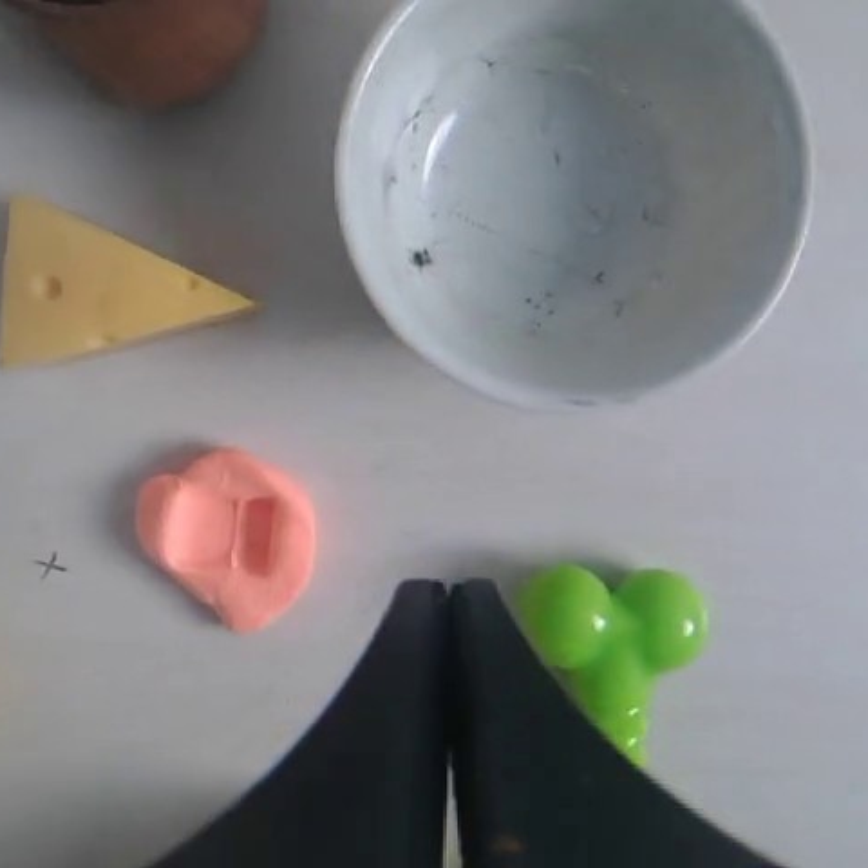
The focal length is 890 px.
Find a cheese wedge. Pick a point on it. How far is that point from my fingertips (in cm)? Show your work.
Where the fingertips would meet: pixel (451, 650), depth ≈ 12.0 cm
Cheese wedge: pixel (84, 290), depth ≈ 25.7 cm
Ahead = object depth − fingertip depth = 25.7 − 12.0 = 13.7 cm
Right of the fingertips ≈ -10.4 cm
Down from the fingertips ≈ -6.5 cm
Total distance = √(ahead² + right² + down²) = √(13.7² + (-10.4)² + (-6.5)²) = 18.4 cm
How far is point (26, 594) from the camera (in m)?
0.29
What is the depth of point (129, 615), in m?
0.29
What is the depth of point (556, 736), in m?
0.08
